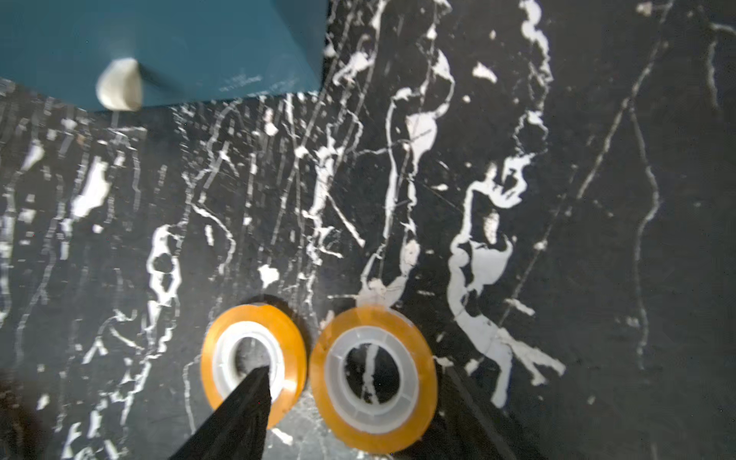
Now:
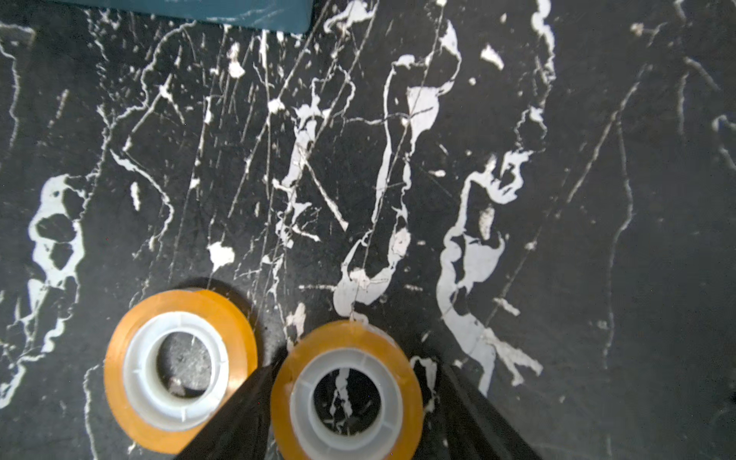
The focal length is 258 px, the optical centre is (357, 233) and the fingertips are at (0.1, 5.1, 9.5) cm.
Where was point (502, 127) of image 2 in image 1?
[500, 136]
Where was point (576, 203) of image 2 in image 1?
[588, 198]
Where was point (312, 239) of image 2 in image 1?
[336, 257]
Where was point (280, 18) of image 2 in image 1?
[298, 84]
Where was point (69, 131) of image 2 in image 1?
[167, 193]
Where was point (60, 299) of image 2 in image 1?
[167, 314]
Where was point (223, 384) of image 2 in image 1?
[280, 382]
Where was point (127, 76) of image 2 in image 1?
[199, 148]
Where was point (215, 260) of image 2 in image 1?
[264, 279]
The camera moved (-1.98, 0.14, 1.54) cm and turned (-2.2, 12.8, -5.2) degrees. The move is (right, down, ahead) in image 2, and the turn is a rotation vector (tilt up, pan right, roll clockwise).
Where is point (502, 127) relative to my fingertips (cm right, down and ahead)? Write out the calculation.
Same point in image 1: (500, 136)
Lens distortion: small
Without the rotation = (500, 136) rotated by (2.2, -12.8, 5.2) degrees = (441, 144)
Parallax in x = 441 - 502 = -61 px
Pixels from centre = 441 - 357 = 84 px
Depth = (focal length * move right - pixels from centre * move ahead) / parallax = (258 * (-1.98) - 84 * 1.54) / (-61) = (-510.84 - 129.36) / (-61) = -640.2 / (-61) = 10.5 cm
Right of the camera ≈ 5.9 cm
Down from the camera ≈ -4.0 cm
Offset = (right, down, depth) - fingertips = (5.9, -4.0, 10.5) - (0.1, 5.1, 9.5) = (5.8, -9.1, 1.0) cm
If I closed now, would that point be between the fingertips? no
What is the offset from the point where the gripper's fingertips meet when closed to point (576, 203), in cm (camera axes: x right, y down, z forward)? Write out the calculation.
Same point in image 1: (588, 198)
Lens distortion: small
Without the rotation = (588, 198) rotated by (2.2, -12.8, 5.2) degrees = (503, 210)
Parallax in x = 503 - 576 = -73 px
Pixels from centre = 503 - 357 = 146 px
Depth = (focal length * move right - pixels from centre * move ahead) / parallax = (258 * (-1.98) - 146 * 1.54) / (-73) = (-510.84 - 224.84) / (-73) = -735.68 / (-73) = 10.1 cm
Right of the camera = (x - centre x) * depth / focal length = (576 - 357) * 10.1 / 258 = 8.6 cm
Down from the camera = (y - centre y) * depth / focal length = (203 - 233) * 10.1 / 258 = -1.2 cm
Offset = (right, down, depth) - fingertips = (8.6, -1.2, 10.1) - (0.1, 5.1, 9.5) = (8.5, -6.3, 0.6) cm
If I closed now, would that point be between the fingertips? no
